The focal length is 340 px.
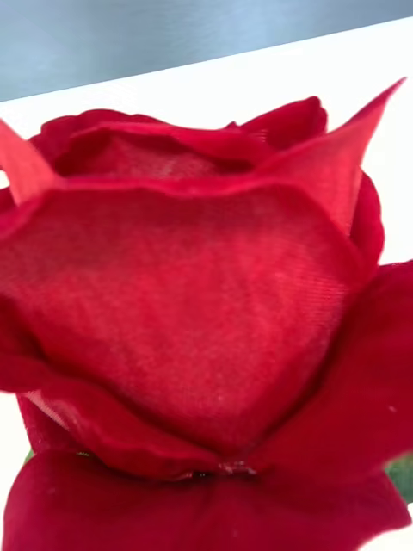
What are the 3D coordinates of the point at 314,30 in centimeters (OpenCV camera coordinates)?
(10.9, -23.9, 32.4)

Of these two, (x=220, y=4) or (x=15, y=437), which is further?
(x=220, y=4)

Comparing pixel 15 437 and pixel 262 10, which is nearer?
pixel 15 437

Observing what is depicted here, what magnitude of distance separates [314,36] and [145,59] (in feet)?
0.540

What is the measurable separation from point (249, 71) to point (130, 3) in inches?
5.29

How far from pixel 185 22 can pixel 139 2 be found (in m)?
0.048

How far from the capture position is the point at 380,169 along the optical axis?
12.26 inches

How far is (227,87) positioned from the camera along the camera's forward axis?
316mm

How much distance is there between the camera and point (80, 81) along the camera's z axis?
1.051ft

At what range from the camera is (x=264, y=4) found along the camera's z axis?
0.324 metres

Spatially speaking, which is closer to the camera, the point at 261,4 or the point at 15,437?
the point at 15,437

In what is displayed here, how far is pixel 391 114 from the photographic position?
31.5 centimetres

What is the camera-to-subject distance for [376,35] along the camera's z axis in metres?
0.321

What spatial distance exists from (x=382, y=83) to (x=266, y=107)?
114 millimetres

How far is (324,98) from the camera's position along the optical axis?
31.6 centimetres

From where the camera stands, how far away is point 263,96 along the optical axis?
1.035ft

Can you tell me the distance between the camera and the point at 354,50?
320 millimetres

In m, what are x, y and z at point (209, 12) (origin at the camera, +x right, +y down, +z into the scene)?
(0.007, -0.256, 0.324)

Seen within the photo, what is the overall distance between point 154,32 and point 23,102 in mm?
141

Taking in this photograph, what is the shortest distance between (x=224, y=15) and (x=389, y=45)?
160 mm

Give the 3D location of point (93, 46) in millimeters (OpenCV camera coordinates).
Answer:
(-105, -222, 322)
